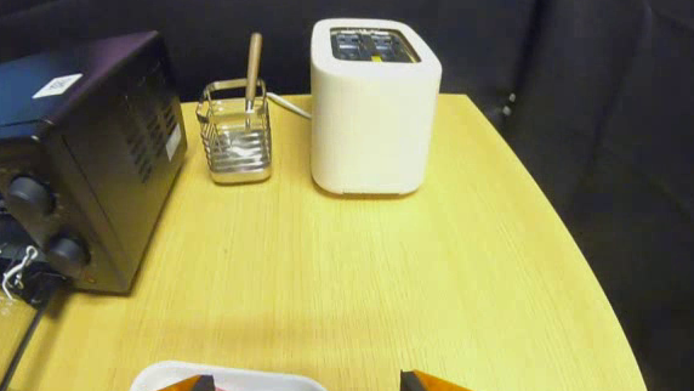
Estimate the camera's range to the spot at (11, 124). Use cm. 19.9
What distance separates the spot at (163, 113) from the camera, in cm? 38.8
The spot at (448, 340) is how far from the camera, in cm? 28.5
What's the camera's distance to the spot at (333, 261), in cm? 35.1
